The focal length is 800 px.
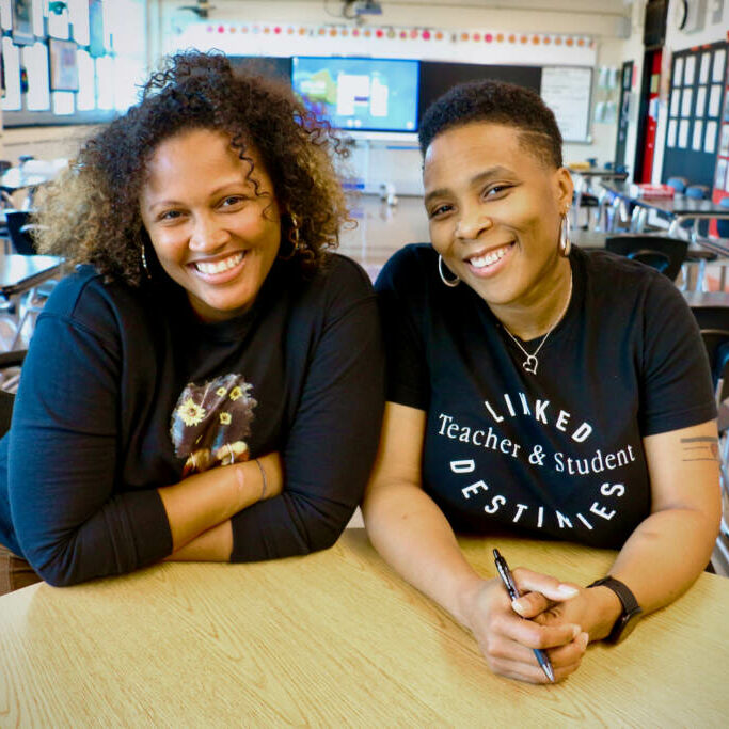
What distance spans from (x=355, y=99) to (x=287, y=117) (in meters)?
11.6

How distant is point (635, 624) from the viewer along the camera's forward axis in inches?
40.9

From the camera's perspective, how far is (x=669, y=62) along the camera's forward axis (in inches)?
416

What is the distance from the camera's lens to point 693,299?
126 inches

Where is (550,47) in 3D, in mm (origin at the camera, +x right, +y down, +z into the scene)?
(2859, -4881, 12375)

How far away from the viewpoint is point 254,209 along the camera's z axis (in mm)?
1221

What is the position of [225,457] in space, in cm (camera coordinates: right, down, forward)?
(-22, 15, 129)

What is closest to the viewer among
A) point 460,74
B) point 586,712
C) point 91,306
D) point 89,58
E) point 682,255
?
point 586,712

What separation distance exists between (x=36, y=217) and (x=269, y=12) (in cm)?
1192

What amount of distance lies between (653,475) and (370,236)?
8.66m

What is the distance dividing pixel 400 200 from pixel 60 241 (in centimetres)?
1227

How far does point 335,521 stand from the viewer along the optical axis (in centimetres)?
124

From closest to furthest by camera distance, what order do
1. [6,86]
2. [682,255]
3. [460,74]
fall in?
1. [682,255]
2. [6,86]
3. [460,74]

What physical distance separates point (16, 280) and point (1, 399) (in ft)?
4.75

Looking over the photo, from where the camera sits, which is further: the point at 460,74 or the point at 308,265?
the point at 460,74

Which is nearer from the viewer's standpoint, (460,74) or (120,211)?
(120,211)

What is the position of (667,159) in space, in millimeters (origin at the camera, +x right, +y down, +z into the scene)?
(4051, -2739, 10742)

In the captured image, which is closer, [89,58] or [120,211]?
[120,211]

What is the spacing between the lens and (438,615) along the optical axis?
1073mm

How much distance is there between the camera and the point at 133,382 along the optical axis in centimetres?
118

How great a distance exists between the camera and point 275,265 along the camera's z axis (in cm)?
136

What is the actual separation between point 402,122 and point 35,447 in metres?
12.1

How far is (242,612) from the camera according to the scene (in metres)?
1.06
